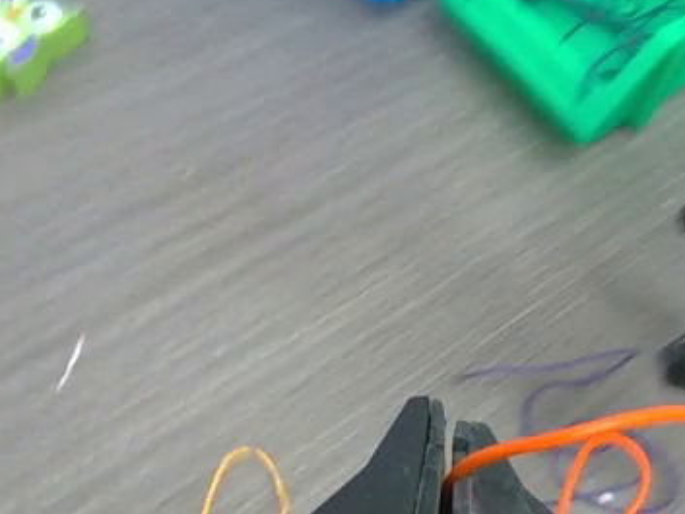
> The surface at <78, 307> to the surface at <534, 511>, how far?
0.331m
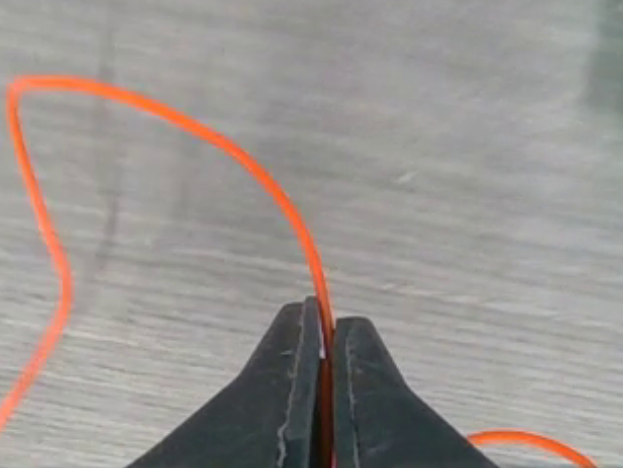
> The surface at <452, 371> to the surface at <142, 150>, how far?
0.106m
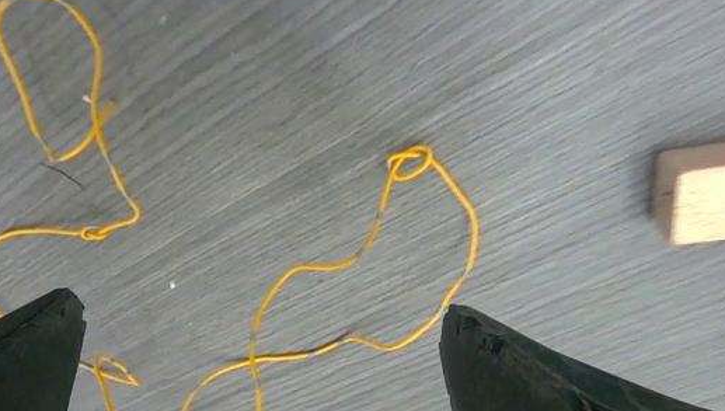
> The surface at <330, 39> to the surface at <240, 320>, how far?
0.109m
